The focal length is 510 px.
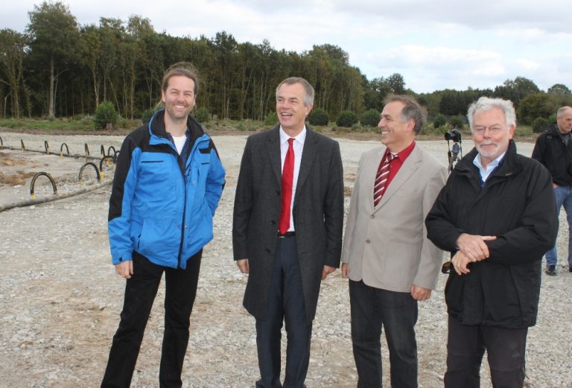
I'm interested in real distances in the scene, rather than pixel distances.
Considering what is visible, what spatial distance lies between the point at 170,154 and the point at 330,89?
221ft

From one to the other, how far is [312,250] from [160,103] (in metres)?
1.52

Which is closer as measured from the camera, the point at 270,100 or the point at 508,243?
the point at 508,243

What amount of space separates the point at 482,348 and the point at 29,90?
50737mm

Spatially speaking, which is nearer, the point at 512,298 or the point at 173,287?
the point at 512,298

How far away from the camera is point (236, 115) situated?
189 feet

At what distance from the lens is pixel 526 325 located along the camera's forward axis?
2.47 m

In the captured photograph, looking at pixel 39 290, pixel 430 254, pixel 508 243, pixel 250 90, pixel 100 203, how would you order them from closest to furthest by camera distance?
pixel 508 243 < pixel 430 254 < pixel 39 290 < pixel 100 203 < pixel 250 90

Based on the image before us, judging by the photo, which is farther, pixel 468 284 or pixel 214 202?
pixel 214 202

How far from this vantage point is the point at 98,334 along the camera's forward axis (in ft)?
14.2

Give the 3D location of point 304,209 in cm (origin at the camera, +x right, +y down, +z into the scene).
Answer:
(11, 9, 303)

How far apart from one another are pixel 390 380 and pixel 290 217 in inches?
50.4

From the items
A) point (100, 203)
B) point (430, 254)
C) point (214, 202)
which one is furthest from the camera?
point (100, 203)

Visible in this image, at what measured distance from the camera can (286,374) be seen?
3.20 meters

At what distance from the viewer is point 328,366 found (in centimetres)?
387

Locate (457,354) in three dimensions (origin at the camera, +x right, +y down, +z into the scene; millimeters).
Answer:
(916, 858, 2699)

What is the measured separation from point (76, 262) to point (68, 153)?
44.3ft

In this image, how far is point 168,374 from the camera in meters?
3.29

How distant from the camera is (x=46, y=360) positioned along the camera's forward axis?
383cm

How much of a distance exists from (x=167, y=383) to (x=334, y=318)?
6.50ft

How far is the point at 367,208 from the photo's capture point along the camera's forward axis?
3018mm

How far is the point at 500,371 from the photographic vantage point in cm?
253

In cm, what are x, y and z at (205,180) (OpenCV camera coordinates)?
(-52, -9, 331)
